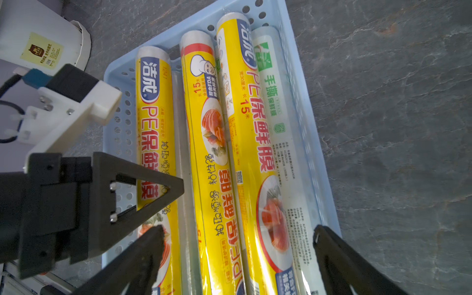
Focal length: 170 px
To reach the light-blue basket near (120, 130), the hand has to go left.
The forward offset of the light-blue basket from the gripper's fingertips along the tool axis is 16 cm.
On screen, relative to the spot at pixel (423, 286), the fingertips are higher.
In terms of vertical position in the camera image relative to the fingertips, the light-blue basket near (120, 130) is further up.
